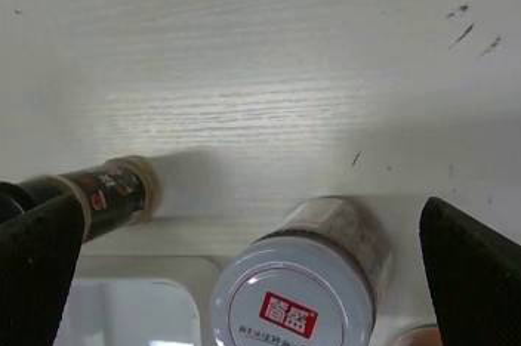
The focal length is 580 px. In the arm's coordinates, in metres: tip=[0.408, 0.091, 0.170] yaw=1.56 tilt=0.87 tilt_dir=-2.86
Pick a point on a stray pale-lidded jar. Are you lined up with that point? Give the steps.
Stray pale-lidded jar: pixel (293, 309)
Spot straight below the gripper: (359, 158)
Offset right in the image ≈ -0.006 m
Offset up in the image ≈ -0.048 m
Image right, in the arm's axes = (cos(yaw), sin(yaw)) = (cos(1.56), sin(1.56)) = (0.011, 1.000)
Image up, in the arm's axes = (-sin(yaw), cos(yaw)) = (-1.000, 0.011)
Move = offset right · image right + offset up · image up = -0.006 · (0.011, 1.000) + (-0.048) · (-1.000, 0.011) = (0.048, -0.007) m
Target = tip + move = (0.408, 0.091) + (0.048, -0.007) = (0.456, 0.084) m
Length of the move = √(0.048² + (-0.007)²) = 0.049 m
Lined up (within 0.02 m)? 0.049 ≥ 0.02, so no
